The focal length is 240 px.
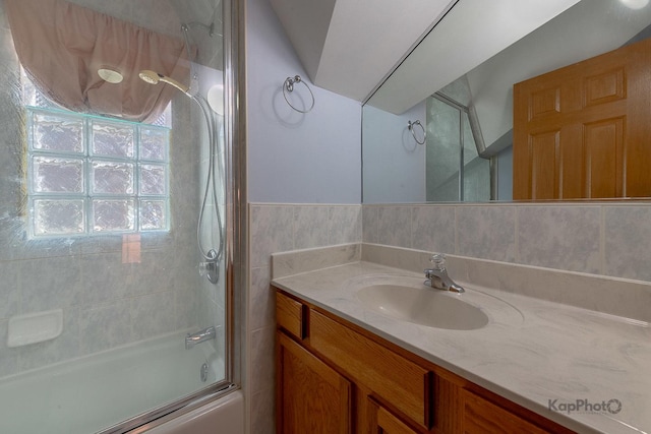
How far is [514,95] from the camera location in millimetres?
885

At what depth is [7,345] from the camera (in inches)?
39.6

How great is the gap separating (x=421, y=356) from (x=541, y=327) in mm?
340

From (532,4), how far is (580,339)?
1.05 metres

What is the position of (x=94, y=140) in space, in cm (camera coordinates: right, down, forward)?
(-106, -35, 112)

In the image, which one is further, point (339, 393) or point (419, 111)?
point (419, 111)

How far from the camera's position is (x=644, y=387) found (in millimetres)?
383

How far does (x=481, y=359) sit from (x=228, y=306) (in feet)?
3.10

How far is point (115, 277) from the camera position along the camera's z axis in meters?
1.19

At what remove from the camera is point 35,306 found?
105 cm

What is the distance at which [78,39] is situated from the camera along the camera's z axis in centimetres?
107

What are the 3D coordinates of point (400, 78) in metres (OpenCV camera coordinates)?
(0.39, -0.72, 1.27)

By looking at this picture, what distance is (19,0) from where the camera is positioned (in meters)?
0.96

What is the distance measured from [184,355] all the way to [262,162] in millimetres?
1050

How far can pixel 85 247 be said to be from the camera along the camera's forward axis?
3.72 feet

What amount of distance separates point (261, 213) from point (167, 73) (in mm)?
901

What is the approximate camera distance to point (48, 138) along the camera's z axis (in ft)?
3.35

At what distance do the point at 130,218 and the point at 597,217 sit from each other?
5.90 feet

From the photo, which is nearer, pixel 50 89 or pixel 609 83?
pixel 609 83

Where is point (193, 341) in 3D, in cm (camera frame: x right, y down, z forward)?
(-66, 62, 123)

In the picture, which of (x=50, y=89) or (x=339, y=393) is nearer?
(x=339, y=393)
